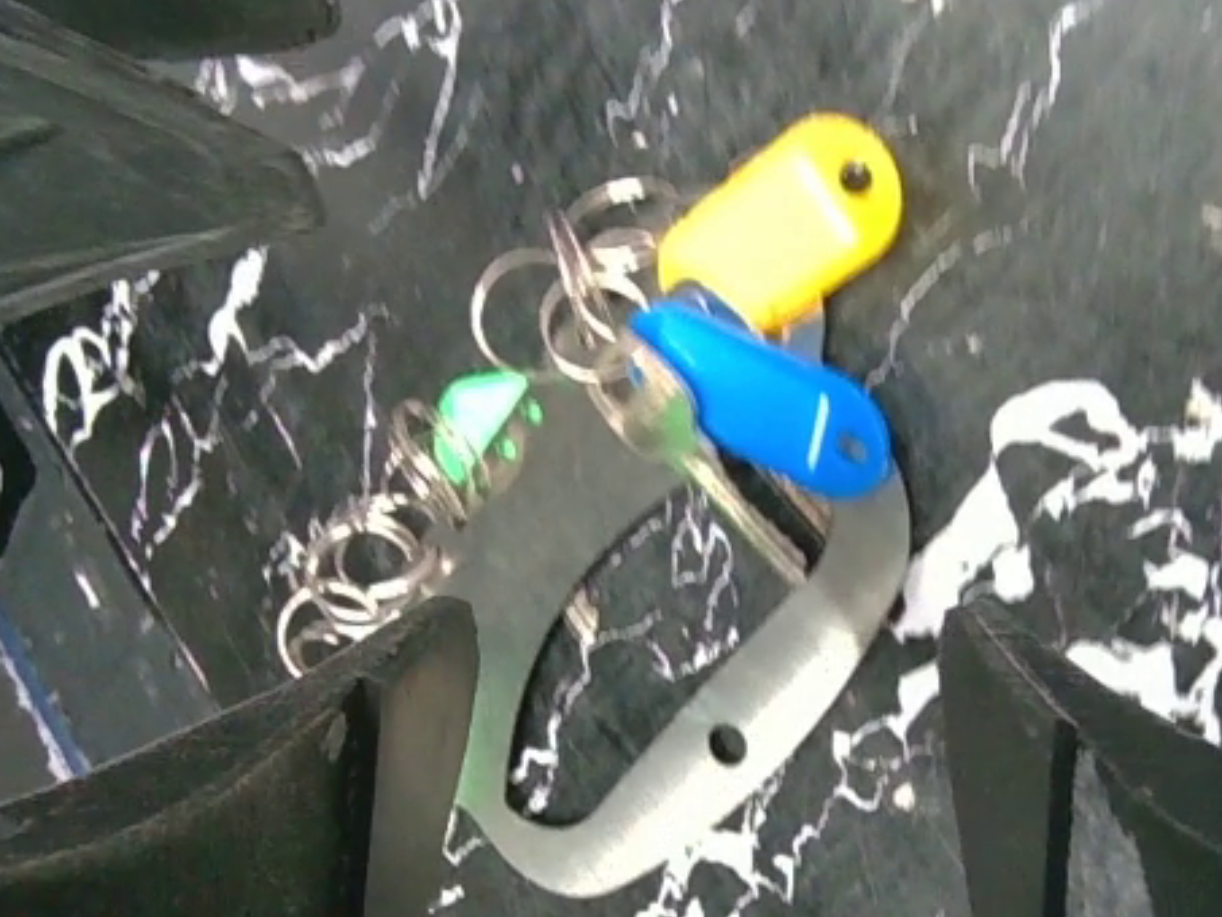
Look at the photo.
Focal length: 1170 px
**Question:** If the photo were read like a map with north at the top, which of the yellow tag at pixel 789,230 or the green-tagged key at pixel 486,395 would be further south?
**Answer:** The green-tagged key.

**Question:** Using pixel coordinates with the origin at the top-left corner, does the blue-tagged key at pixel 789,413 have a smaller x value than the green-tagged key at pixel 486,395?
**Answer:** No.

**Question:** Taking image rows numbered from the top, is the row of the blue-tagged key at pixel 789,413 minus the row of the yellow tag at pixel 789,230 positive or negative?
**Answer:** Positive.

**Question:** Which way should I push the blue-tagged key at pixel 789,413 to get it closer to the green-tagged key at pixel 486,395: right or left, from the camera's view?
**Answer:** Left.

